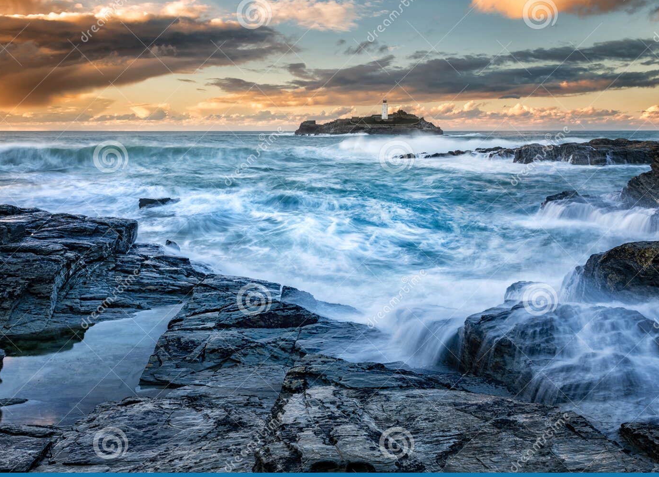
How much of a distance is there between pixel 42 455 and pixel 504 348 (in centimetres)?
520

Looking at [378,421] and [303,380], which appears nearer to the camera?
[378,421]

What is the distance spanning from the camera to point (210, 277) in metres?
9.54

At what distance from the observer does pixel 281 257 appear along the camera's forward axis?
43.5ft

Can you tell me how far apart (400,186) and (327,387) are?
2250 cm

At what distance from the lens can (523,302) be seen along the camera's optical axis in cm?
709

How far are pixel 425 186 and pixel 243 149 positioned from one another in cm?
2834

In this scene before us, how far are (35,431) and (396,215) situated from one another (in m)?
15.9

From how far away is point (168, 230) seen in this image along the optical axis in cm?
1500

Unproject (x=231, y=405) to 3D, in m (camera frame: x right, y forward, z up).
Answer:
(-1.04, 4.63, -1.76)

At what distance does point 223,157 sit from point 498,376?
4006 cm

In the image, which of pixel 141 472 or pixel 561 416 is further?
pixel 561 416

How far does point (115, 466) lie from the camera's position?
11.7ft

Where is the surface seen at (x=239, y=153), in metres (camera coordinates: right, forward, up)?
(-9.26, 45.25, 8.73)

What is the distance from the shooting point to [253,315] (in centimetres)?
728

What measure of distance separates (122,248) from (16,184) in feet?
59.3

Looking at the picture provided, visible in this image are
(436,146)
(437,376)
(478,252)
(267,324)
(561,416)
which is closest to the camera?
(561,416)

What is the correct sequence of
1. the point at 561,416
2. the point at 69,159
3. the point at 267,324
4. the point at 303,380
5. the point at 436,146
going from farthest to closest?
1. the point at 436,146
2. the point at 69,159
3. the point at 267,324
4. the point at 303,380
5. the point at 561,416

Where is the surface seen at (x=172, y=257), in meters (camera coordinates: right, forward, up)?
(-3.84, 10.75, -0.47)

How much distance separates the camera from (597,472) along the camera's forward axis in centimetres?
327

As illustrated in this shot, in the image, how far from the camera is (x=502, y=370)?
18.7 feet

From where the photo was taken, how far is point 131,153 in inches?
1643

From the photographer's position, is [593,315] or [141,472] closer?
[141,472]
